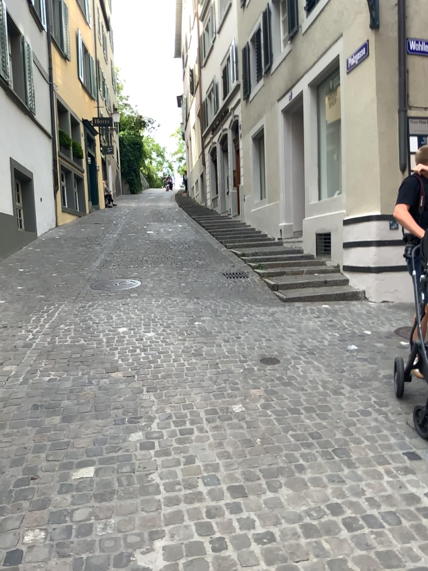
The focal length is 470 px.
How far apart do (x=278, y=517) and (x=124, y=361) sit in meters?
2.20

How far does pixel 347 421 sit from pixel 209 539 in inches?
53.0

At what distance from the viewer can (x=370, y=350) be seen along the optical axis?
425 centimetres

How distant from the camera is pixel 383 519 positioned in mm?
2123

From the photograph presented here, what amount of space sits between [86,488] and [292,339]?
270 cm

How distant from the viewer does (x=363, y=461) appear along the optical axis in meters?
2.58

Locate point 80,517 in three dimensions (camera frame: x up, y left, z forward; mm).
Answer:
(-1075, 599, 2137)

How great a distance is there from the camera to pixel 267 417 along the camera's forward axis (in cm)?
307

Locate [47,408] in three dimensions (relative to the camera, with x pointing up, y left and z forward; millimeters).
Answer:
(-871, 1124, 3201)

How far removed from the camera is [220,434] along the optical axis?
286cm

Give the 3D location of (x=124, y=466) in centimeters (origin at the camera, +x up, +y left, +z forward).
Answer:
(-100, 47, 253)

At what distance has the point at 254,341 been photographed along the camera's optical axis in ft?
14.9

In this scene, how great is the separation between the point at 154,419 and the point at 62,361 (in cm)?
134

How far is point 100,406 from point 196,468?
99 centimetres

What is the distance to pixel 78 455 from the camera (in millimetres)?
2635

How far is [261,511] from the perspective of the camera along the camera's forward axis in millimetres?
2178

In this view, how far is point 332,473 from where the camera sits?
8.10 ft
